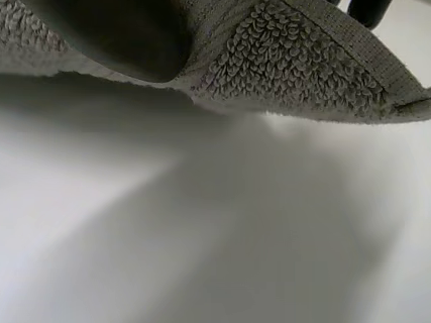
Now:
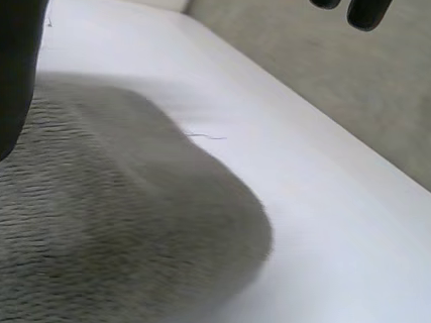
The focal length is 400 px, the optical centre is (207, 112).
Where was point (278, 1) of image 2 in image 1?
out of view
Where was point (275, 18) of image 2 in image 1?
out of view
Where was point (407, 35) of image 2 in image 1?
out of view
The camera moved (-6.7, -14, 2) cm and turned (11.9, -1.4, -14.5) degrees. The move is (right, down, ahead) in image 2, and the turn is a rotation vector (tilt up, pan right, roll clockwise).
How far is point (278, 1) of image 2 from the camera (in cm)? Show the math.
In image 1: out of view, so can't triangulate
Depth ≈ 81.8 cm
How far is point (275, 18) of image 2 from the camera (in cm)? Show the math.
In image 1: out of view, so can't triangulate
Depth ≈ 82.5 cm
